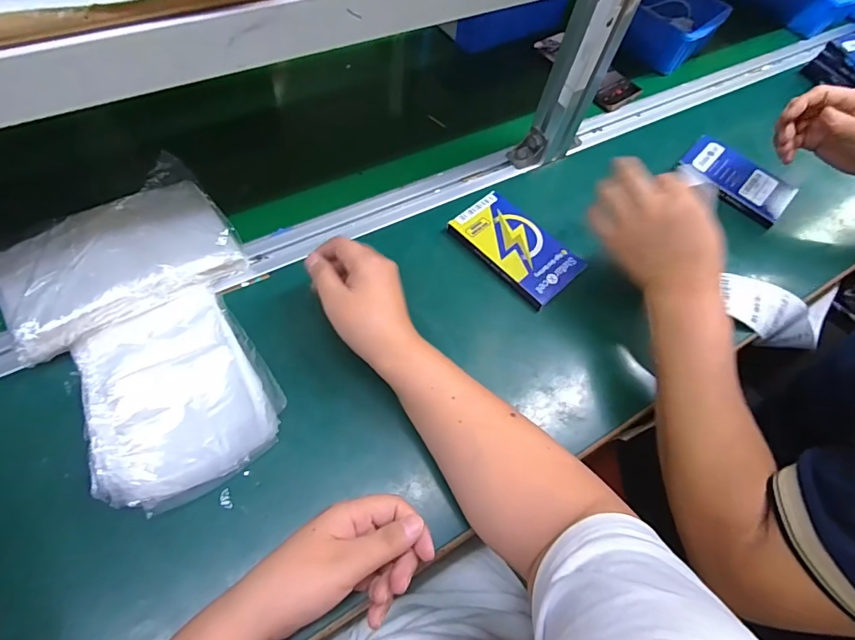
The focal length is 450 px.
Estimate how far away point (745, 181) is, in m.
0.560
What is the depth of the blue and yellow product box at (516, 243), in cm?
48.0
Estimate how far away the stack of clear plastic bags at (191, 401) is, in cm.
37.1
